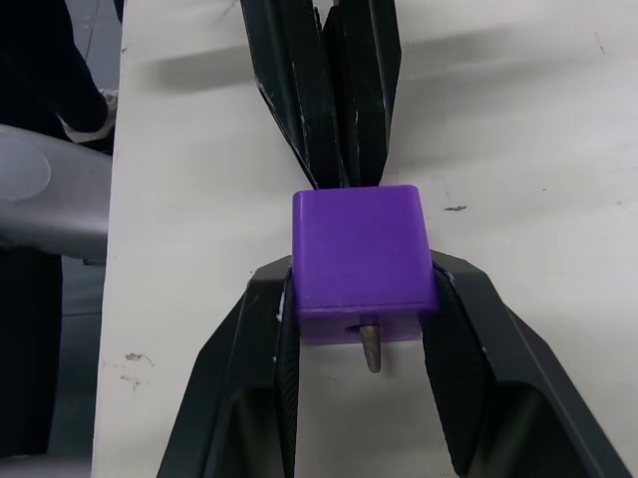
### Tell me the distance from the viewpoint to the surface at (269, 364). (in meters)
0.060

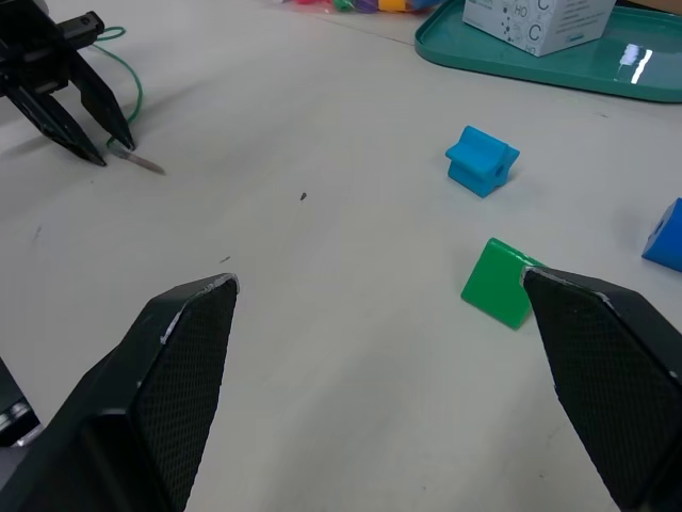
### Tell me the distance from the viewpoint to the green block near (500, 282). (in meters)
0.177

